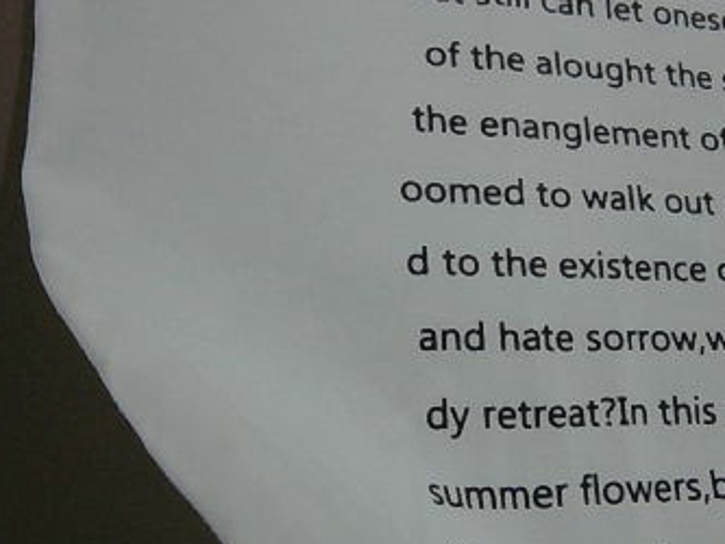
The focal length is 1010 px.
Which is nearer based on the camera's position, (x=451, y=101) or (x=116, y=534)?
(x=116, y=534)

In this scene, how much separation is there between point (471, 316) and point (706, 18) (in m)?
0.142

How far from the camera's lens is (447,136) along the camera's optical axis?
0.307 metres

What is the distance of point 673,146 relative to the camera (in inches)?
12.84

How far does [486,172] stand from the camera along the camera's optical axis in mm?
307

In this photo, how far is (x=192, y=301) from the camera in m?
0.276

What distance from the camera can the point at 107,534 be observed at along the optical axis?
0.842ft

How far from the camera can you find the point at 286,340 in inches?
10.99

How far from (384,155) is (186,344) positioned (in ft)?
0.267

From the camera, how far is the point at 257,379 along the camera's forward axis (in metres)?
0.271

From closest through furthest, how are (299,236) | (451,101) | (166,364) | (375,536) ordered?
1. (375,536)
2. (166,364)
3. (299,236)
4. (451,101)

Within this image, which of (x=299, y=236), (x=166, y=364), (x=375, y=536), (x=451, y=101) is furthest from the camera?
(x=451, y=101)

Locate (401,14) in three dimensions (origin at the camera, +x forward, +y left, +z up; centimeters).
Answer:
(31.5, -1.2, 8.0)

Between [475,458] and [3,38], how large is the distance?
174 millimetres

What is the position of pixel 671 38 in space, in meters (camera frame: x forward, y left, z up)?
(0.337, -0.105, 0.079)

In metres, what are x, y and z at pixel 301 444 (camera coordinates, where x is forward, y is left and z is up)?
(0.263, 0.016, -0.045)

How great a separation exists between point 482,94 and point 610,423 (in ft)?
0.354

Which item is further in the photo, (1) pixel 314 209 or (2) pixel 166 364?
(1) pixel 314 209

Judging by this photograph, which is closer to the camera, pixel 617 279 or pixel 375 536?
pixel 375 536

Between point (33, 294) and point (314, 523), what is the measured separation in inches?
3.75

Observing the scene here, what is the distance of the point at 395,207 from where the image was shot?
29.7 cm

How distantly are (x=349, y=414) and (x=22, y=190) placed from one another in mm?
105

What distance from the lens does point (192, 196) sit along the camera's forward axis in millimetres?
284
